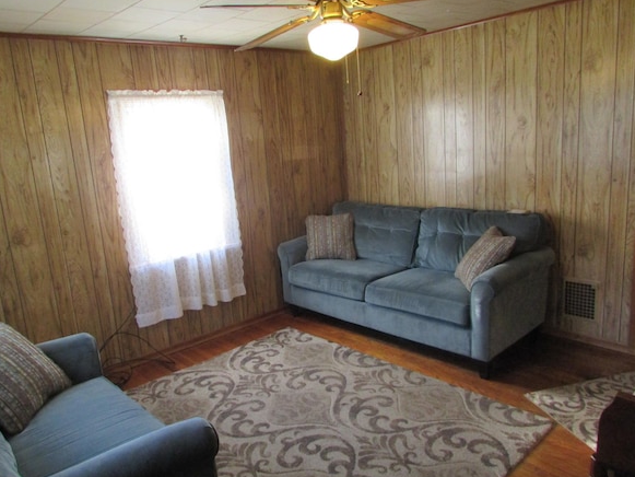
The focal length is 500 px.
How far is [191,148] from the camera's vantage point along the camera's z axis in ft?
12.8

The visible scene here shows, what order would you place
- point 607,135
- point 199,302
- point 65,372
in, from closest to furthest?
1. point 65,372
2. point 607,135
3. point 199,302

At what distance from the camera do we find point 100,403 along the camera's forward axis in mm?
2313

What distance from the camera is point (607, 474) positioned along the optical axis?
1509mm

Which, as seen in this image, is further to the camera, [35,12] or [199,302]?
[199,302]

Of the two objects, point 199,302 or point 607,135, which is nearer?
point 607,135

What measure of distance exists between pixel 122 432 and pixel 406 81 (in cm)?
360

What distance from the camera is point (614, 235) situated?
3452 millimetres

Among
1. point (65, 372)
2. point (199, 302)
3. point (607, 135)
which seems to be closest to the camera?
point (65, 372)

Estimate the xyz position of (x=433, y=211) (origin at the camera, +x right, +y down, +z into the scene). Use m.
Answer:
(0.96, -0.22, 4.21)

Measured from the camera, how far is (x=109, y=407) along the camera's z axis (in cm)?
227

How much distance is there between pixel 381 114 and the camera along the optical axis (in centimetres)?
470

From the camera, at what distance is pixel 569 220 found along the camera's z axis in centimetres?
366

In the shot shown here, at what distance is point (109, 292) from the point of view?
3.65 meters

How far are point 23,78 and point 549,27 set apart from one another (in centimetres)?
352

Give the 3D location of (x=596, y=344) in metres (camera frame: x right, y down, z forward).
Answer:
(1.99, 0.75, 3.63)

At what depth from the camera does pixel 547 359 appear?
11.4 ft

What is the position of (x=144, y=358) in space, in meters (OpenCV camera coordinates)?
(-1.34, 0.93, 3.85)

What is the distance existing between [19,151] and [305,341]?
2427 mm

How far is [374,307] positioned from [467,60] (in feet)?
6.79

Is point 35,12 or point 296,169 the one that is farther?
point 296,169

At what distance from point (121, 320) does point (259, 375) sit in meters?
1.15

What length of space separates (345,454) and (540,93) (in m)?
2.81
